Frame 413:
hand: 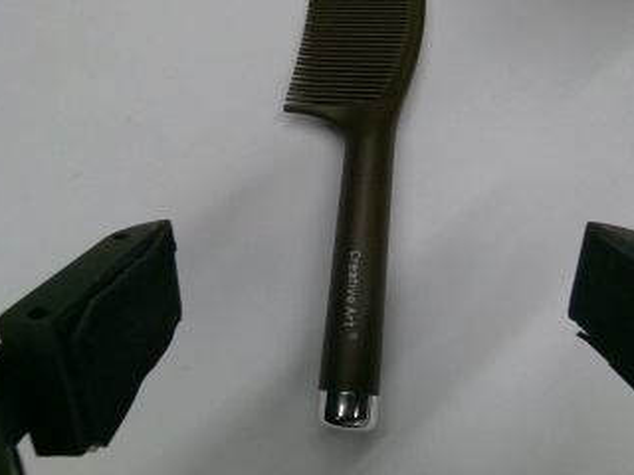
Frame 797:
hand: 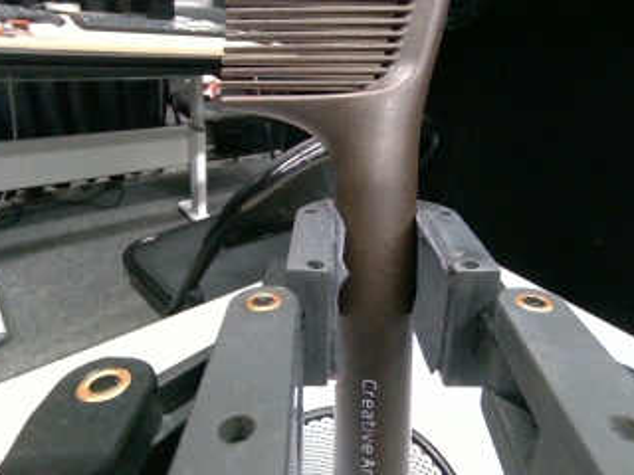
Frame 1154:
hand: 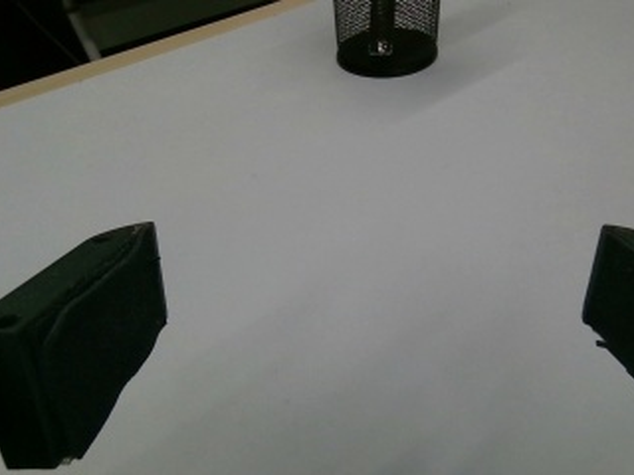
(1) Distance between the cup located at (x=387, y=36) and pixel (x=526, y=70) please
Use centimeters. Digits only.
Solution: 10.9
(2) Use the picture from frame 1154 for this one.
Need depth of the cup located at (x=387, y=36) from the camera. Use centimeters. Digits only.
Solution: 31.1
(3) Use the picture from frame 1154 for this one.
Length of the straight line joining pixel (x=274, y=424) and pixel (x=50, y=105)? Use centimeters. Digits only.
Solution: 33.2
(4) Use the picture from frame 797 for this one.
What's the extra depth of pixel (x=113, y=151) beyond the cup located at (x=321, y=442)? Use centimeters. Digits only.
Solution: 134.1
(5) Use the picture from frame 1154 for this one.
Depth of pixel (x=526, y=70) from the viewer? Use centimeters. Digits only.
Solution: 31.5
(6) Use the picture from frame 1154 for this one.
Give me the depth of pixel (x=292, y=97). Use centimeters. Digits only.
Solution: 32.4
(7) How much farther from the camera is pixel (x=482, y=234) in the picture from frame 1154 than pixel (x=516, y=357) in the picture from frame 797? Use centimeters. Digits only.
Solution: 14.4
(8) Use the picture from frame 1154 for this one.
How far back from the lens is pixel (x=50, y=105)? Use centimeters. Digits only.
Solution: 35.8
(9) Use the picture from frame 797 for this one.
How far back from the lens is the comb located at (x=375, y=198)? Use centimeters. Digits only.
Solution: 9.5
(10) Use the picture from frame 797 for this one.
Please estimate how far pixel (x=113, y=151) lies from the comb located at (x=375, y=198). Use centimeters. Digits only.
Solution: 161.7
